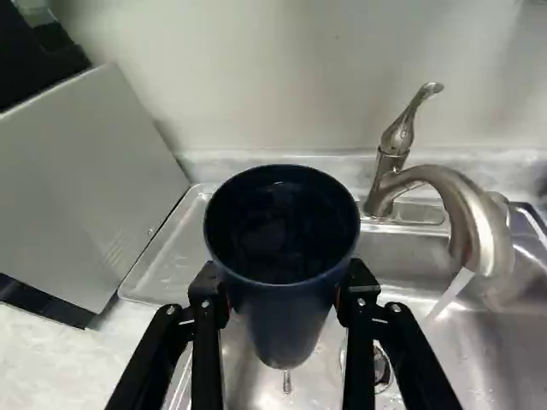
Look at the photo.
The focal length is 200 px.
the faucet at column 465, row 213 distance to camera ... 0.190 metres
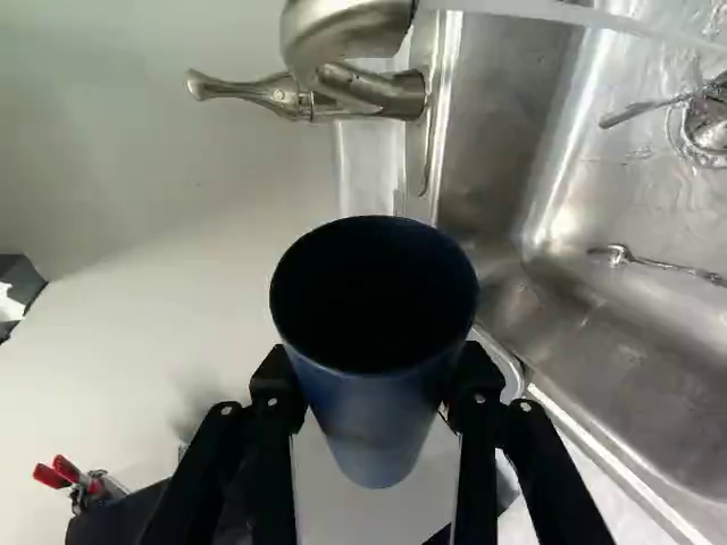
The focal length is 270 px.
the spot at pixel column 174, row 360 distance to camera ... 0.501 metres
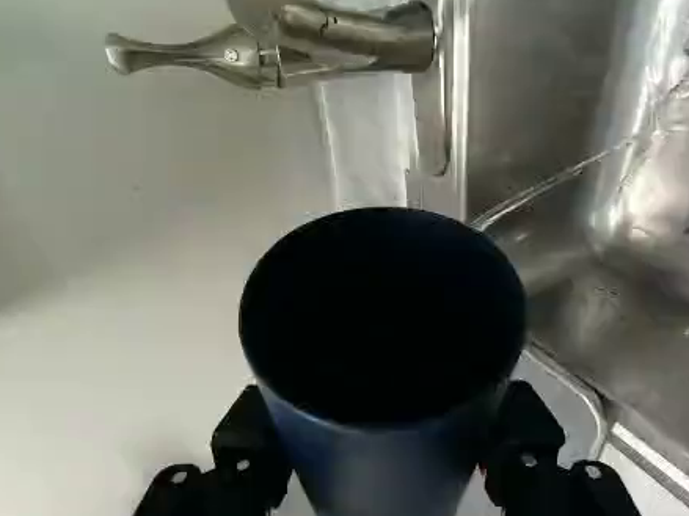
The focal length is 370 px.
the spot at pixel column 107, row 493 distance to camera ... 0.548 metres
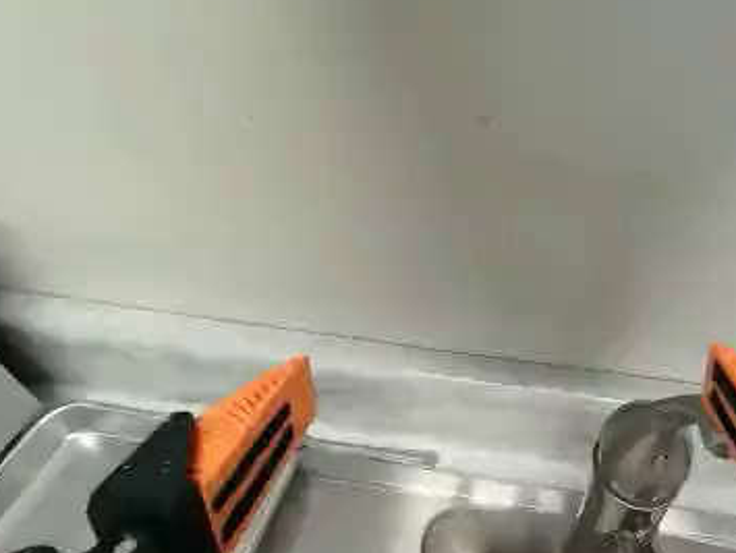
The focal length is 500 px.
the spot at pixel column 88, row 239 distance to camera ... 0.442 metres
